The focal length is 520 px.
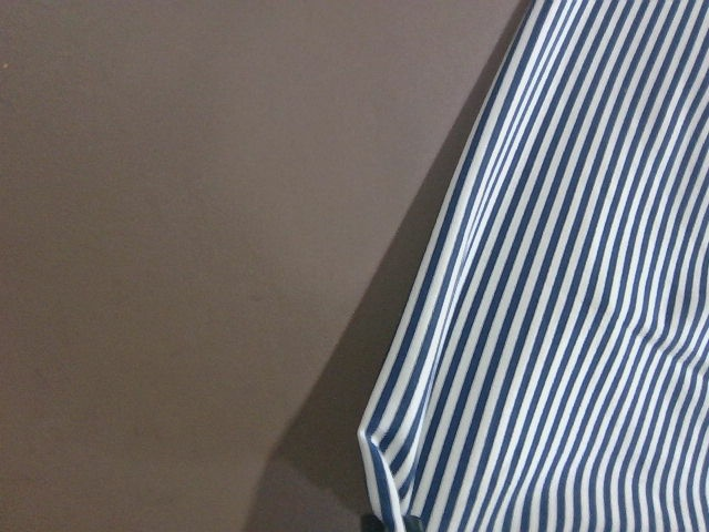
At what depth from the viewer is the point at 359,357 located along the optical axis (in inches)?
7.49

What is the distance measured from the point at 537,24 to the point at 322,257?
132 mm

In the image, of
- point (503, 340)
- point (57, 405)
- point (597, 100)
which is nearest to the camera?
point (57, 405)

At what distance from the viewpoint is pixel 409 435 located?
178 mm

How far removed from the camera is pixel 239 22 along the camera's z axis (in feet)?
0.631

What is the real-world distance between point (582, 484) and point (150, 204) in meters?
0.195

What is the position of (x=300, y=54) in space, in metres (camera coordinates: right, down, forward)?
(-0.021, -0.081, 0.195)

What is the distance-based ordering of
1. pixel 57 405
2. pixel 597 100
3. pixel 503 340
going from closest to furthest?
pixel 57 405 < pixel 503 340 < pixel 597 100

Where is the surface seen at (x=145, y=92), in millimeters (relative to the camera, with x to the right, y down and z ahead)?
(-75, -63, 185)

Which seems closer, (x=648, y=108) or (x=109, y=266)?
(x=109, y=266)

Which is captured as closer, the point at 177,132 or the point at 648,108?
the point at 177,132

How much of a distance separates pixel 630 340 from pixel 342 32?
16.8cm

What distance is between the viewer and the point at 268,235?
0.617 feet

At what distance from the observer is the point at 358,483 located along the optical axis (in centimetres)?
18.7

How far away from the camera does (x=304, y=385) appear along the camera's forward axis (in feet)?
0.610

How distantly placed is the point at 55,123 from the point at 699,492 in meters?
0.286

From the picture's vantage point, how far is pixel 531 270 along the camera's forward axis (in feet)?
0.666

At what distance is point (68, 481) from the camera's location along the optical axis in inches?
6.72

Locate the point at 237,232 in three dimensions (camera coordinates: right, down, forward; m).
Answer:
(-0.042, -0.013, 0.186)

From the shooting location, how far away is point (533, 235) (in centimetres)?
20.5

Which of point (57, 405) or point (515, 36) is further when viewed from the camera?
point (515, 36)

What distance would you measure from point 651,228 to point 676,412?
0.077 m

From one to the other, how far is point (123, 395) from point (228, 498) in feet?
0.167
